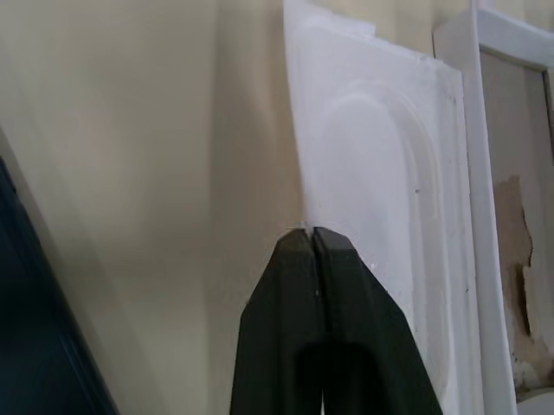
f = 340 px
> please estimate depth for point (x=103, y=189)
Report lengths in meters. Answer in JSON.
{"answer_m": 0.098}
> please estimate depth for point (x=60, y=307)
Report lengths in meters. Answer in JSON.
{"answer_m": 0.087}
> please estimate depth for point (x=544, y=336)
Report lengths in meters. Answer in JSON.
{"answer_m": 0.174}
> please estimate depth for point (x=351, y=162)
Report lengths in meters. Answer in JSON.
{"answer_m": 0.128}
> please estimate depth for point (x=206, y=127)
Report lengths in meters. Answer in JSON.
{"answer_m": 0.114}
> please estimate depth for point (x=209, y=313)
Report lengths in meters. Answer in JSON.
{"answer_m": 0.105}
